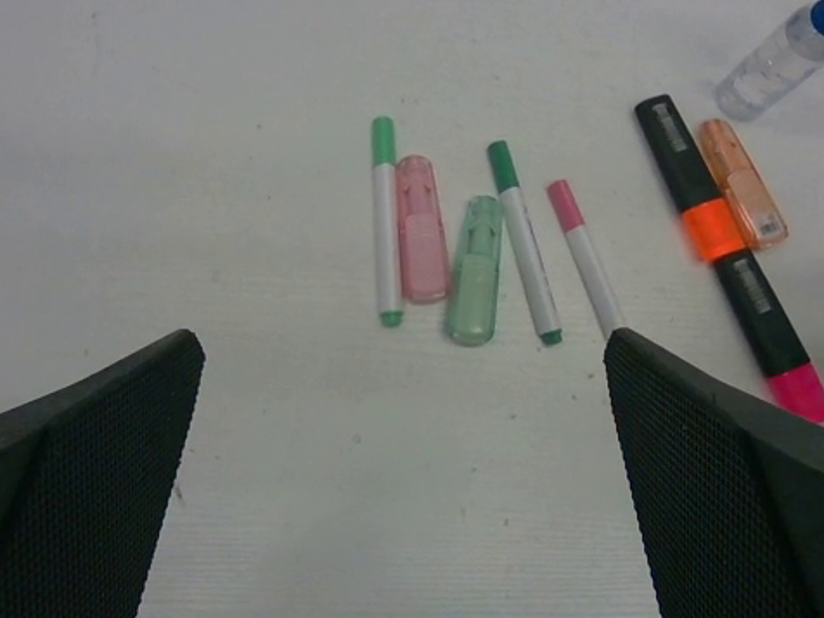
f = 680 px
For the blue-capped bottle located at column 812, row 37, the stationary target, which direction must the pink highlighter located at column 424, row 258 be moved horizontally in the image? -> Right.
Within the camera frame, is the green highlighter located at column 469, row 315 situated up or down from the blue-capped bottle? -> Down.
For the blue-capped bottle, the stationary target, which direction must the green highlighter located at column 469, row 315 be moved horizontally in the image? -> Right.
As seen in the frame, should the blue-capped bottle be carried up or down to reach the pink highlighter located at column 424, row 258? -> Down.
